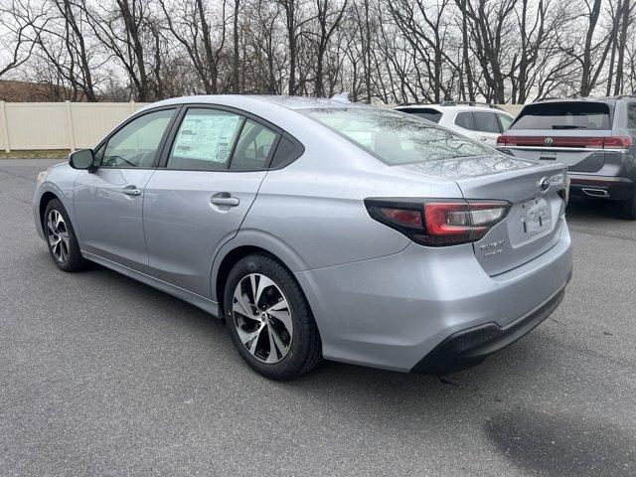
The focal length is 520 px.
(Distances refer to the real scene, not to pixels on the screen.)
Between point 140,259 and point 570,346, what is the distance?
2957 millimetres

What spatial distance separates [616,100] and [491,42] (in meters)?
23.6

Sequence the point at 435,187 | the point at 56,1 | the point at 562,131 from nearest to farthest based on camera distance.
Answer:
the point at 435,187 → the point at 562,131 → the point at 56,1

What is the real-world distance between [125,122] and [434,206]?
2.86 meters

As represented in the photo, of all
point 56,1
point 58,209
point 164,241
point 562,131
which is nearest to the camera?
point 164,241

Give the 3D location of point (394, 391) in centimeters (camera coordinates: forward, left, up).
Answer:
(281, -41, -82)

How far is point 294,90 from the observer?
27.5 m

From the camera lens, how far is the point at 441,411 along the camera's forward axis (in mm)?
2615

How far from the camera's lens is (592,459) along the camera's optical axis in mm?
2240

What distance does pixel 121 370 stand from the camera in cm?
302

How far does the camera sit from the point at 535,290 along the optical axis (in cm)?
256

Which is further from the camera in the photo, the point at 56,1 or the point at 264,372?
the point at 56,1

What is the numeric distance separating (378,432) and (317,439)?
29 cm

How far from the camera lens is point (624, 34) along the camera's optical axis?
77.9ft

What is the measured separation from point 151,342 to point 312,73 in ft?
93.2

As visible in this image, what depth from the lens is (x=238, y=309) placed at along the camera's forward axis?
9.84ft

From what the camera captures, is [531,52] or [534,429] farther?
[531,52]

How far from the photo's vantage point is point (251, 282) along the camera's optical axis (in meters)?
2.87

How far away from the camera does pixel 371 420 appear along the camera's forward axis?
2.54 meters

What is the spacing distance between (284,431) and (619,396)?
5.80ft

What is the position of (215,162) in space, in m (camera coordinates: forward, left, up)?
(3.16, 0.62, 0.46)

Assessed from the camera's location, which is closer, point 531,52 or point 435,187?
point 435,187

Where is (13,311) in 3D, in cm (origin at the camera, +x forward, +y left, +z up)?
(389, 228, -55)
